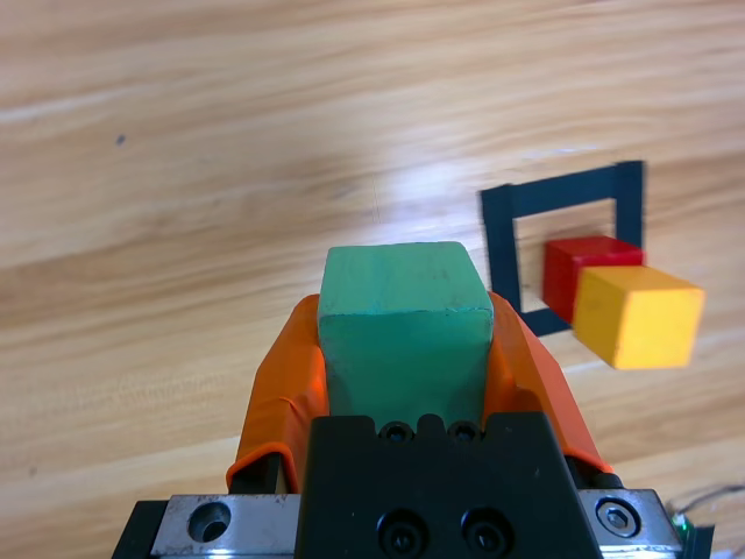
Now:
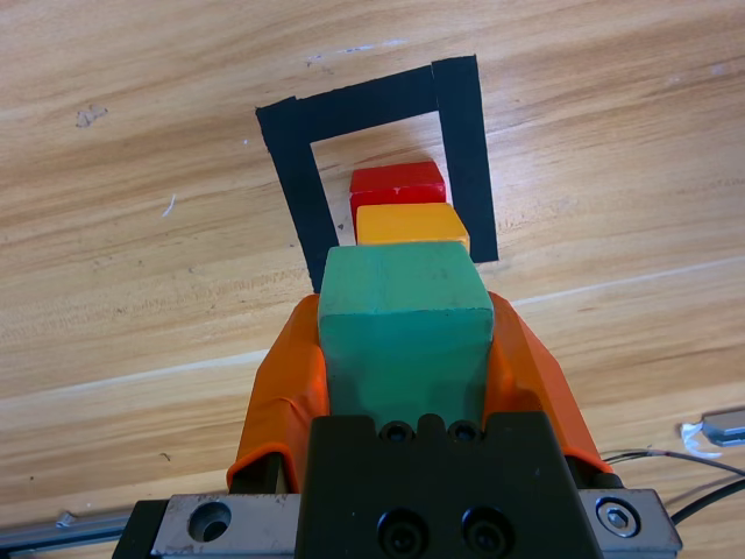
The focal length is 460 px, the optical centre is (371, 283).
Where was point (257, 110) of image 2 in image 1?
[481, 191]
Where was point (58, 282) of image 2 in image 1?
[270, 332]
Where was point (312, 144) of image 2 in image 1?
[514, 220]
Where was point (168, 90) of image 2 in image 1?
[413, 173]
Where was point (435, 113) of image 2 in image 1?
[612, 200]
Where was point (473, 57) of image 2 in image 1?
[643, 161]
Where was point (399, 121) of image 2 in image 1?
[585, 204]
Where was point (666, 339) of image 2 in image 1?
out of view
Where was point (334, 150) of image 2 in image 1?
[531, 225]
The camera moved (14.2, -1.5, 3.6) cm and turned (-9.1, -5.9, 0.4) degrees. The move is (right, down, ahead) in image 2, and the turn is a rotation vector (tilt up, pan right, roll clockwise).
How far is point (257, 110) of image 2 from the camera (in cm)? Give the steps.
Match in image 1: (481, 191)
Lens distortion: small
Corrected for the turn = (481, 191) rotated by (9.1, 5.9, -0.4) degrees = (538, 106)
Parallax in x = 538 - 257 = 281 px
Pixels from centre = 538 - 371 = 167 px
Depth = (focal length * move right - pixels from centre * move ahead) / parallax = (460 * 14.2 - 167 * 3.6) / 281 = (6532 - 601.2) / 281 = 5930.8 / 281 = 21.1 cm
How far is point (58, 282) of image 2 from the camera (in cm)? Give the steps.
Match in image 1: (270, 332)
Lens distortion: small
Corrected for the turn = (270, 332) rotated by (9.1, 5.9, -0.4) degrees = (319, 259)
Parallax in x = 319 - 58 = 261 px
Pixels from centre = 319 - 371 = -52 px
Depth = (focal length * move right - pixels from centre * move ahead) / parallax = (460 * 14.2 - (-52) * 3.6) / 261 = (6532 - (-187.2)) / 261 = 6719.2 / 261 = 25.7 cm
